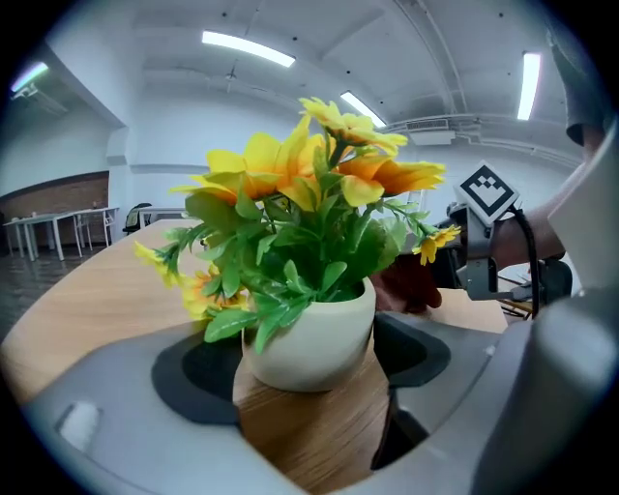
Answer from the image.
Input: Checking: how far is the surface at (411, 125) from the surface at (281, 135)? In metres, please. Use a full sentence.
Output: A straight line from the surface at (411, 125) to the surface at (281, 135) would be 2.8 metres long.
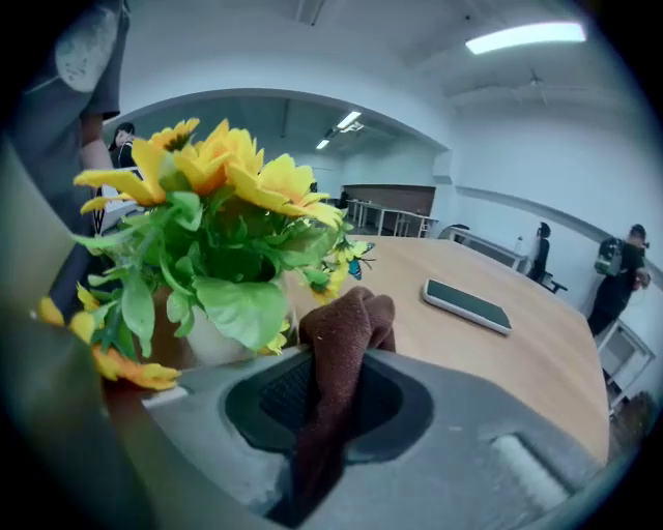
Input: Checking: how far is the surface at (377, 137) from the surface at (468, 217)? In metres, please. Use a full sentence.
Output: A straight line from the surface at (377, 137) to the surface at (468, 217) would be 3.3 metres long.
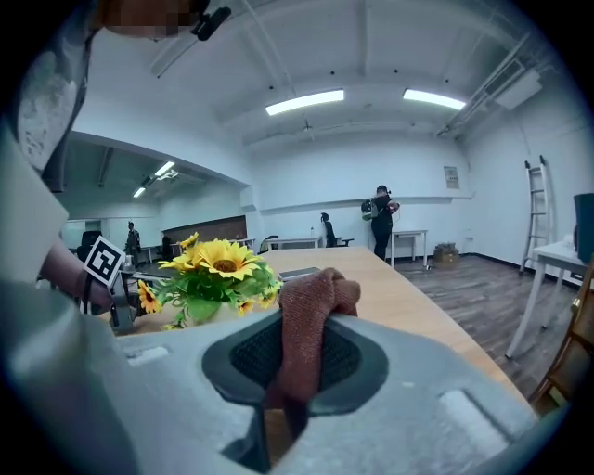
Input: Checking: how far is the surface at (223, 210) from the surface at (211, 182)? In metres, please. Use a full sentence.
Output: A straight line from the surface at (223, 210) to the surface at (211, 182) would be 1.1 metres long.
